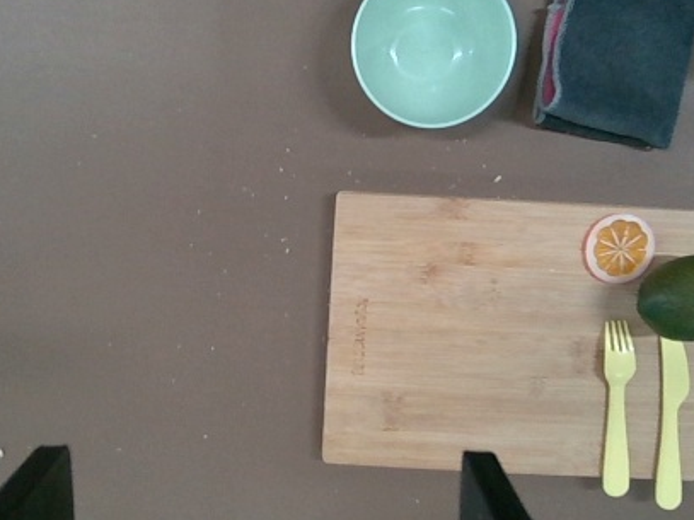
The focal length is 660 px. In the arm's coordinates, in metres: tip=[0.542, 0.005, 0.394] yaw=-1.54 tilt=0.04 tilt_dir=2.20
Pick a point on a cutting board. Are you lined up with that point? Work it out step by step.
Cutting board: pixel (469, 307)
Going straight down, the gripper lands at: (312, 233)
Offset right in the picture ~ 0.130 m
Offset up in the picture ~ -0.062 m
Picture right, in the arm's axes = (cos(yaw), sin(yaw)) = (cos(-1.54), sin(-1.54)) = (0.031, -1.000)
Picture up, in the arm's axes = (-sin(yaw), cos(yaw)) = (1.000, 0.031)
Move = offset right * picture right + offset up * picture up = 0.130 * (0.031, -1.000) + (-0.062) * (1.000, 0.031) = (-0.058, -0.132) m
Target = tip + move = (0.542, 0.005) + (-0.058, -0.132) = (0.484, -0.127) m
Distance to move = sqrt((-0.058)**2 + (-0.132)**2) = 0.144 m
Lined up (within 0.02 m)? 0.144 >= 0.02, so no
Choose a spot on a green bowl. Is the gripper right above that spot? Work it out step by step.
Green bowl: pixel (435, 31)
Going straight down, the gripper lands at: (312, 233)
Offset right in the picture ~ 0.098 m
Offset up in the picture ~ 0.160 m
Picture right, in the arm's axes = (cos(yaw), sin(yaw)) = (cos(-1.54), sin(-1.54)) = (0.031, -1.000)
Picture up, in the arm's axes = (-sin(yaw), cos(yaw)) = (1.000, 0.031)
Move = offset right * picture right + offset up * picture up = 0.098 * (0.031, -1.000) + 0.160 * (1.000, 0.031) = (0.163, -0.093) m
Target = tip + move = (0.542, 0.005) + (0.163, -0.093) = (0.705, -0.088) m
Distance to move = sqrt(0.163**2 + (-0.093)**2) = 0.188 m
Lined up (within 0.02 m)? 0.188 >= 0.02, so no
